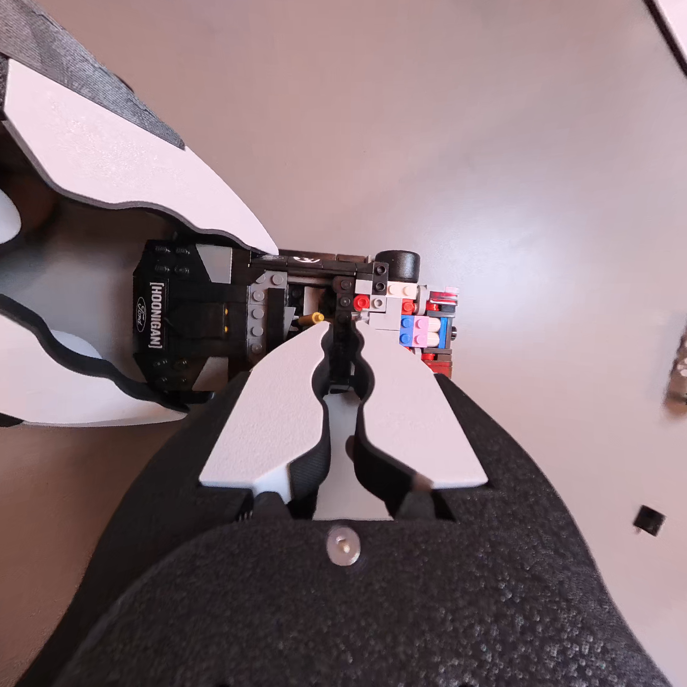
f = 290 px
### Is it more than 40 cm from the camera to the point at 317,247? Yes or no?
no

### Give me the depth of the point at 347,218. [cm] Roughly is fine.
about 16 cm

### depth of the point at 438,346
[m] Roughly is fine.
about 0.15 m

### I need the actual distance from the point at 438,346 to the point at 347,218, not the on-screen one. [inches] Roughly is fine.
about 3 in

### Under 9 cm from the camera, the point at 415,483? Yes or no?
yes

